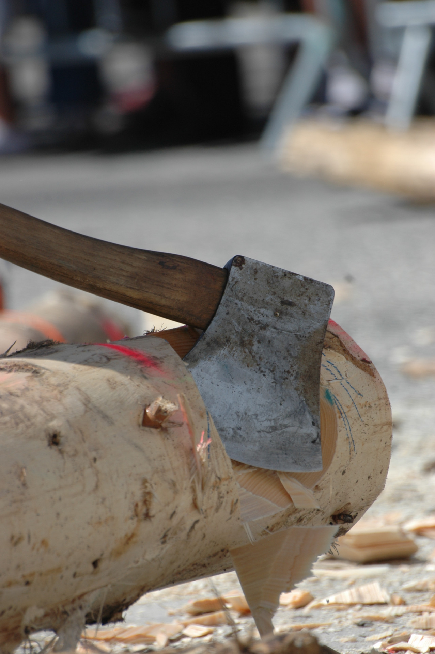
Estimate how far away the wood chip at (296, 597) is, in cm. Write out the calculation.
Edge pixels: (279, 604), (312, 594)
True size ≈ 3.2 cm
Apparent size = √((312 - 279)² + (604 - 594)²) = 34 px
Focal length ≈ 4420 px
Distance = focal length × true size / apparent size = 4420 × 3.2 / 34 = 416.0 cm
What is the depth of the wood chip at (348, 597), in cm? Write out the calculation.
Edge pixels: (306, 606), (390, 599)
True size ≈ 7.9 cm
Apparent size = √((390 - 306)² + (606 - 599)²) = 84 px
Distance = focal length × true size / apparent size = 4420 × 7.9 / 84 = 415.7 cm
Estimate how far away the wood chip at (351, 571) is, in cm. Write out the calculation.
Edge pixels: (312, 569), (386, 572)
True size ≈ 7.0 cm
Apparent size = √((386 - 312)² + (572 - 569)²) = 74 px
Distance = focal length × true size / apparent size = 4420 × 7.0 / 74 = 418.1 cm
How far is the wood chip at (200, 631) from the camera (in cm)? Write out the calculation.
Edge pixels: (182, 631), (213, 631)
True size ≈ 2.9 cm
Apparent size = 213 - 182 = 31 px
Distance = focal length × true size / apparent size = 4420 × 2.9 / 31 = 413.5 cm
